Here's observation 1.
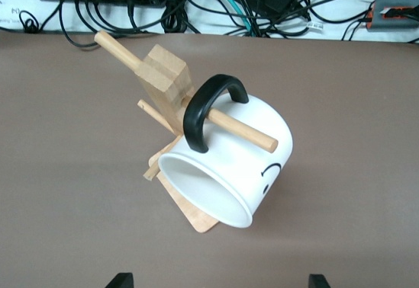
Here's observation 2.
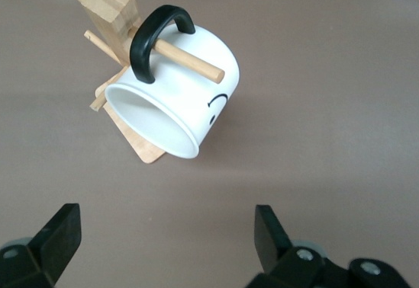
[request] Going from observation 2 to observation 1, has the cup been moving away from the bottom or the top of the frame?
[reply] the top
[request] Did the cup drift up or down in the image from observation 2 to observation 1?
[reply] down
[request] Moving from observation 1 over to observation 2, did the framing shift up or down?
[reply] down
